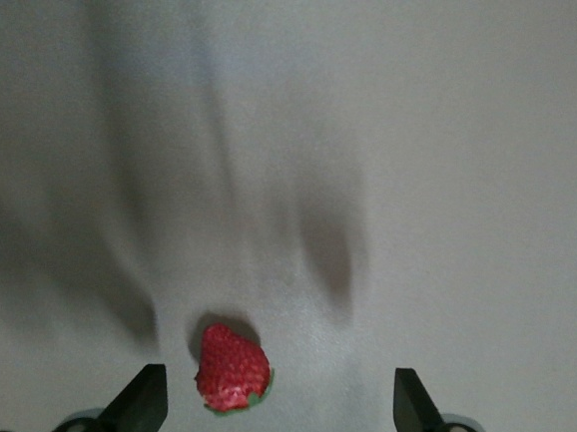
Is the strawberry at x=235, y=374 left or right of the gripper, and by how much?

Left: 0.7 inches.

